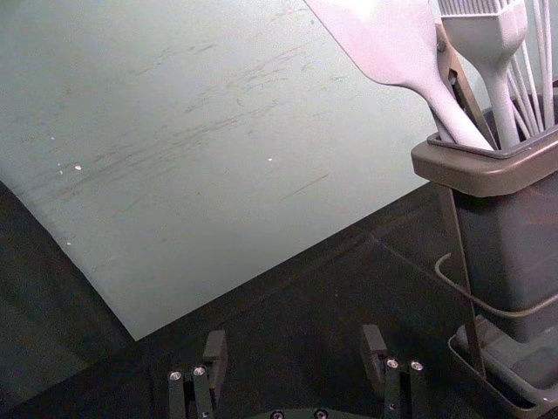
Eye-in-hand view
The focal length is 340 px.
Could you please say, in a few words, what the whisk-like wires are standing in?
In the container on the right

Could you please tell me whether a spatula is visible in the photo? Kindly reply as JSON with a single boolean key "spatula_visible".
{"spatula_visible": true}

Hey, which is nearer the camera, the pale spatula at pixel (x=391, y=44) or the spot at pixel (x=296, y=306)?
pale spatula

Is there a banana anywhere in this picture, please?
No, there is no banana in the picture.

